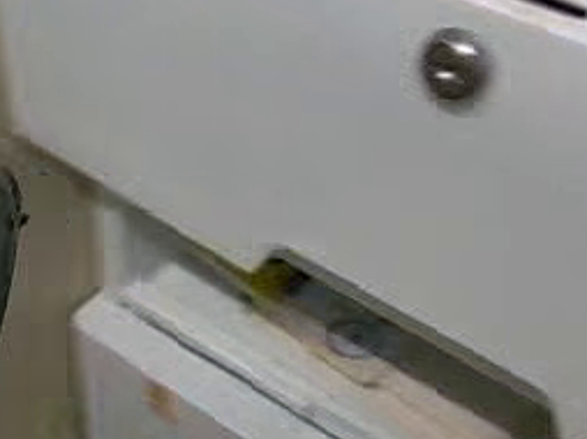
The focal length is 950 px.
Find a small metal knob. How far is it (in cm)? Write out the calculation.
Position in the image: (451, 65)
Edge pixels: (419, 65), (488, 65)
Size in the image = 488 - 419 = 69 px
Physical size ≈ 1.8 cm
Depth = focal length · physical size / size in the image = 950 · 1.8 / 69 = 24.8 cm
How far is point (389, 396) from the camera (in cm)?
40.2
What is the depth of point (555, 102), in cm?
23.2
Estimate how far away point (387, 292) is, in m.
0.31
